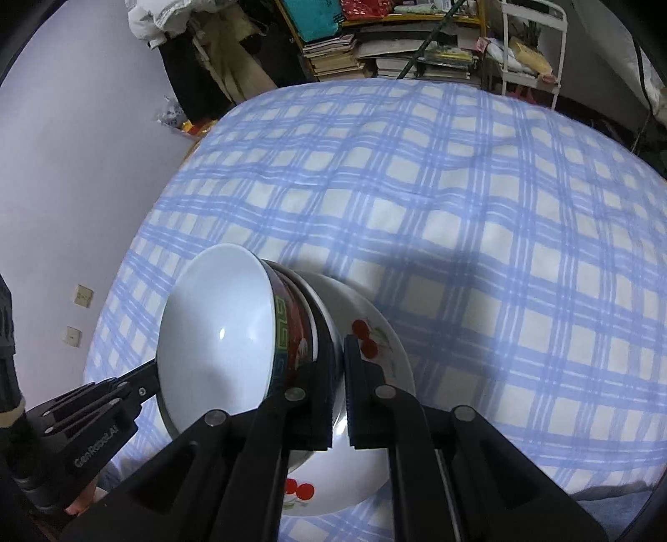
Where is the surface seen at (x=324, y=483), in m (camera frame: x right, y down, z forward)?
(-0.005, 0.147, 0.139)

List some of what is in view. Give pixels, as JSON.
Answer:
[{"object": "white rack", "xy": [534, 46]}, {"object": "bookshelf", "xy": [375, 46]}]

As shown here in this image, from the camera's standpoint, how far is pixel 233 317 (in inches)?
6.18

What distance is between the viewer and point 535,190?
0.561ft

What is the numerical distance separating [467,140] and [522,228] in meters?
0.122

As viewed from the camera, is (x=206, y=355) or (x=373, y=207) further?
(x=373, y=207)

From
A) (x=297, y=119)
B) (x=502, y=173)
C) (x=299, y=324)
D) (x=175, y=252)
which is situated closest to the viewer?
(x=299, y=324)

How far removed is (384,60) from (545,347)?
3.286 feet

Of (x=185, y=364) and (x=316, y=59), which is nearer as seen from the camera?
(x=185, y=364)

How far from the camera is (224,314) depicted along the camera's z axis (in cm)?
15.6

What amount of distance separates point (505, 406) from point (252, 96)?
121.0cm

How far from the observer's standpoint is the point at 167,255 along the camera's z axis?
0.295 metres

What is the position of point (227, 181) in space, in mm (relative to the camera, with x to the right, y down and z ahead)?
(-138, -125, 302)

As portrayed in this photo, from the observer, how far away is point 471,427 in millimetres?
57

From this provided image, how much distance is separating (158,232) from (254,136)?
8.26 inches

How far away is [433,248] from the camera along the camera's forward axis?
0.189 m

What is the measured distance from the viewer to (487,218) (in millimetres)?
179

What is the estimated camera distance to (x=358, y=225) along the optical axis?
215 mm
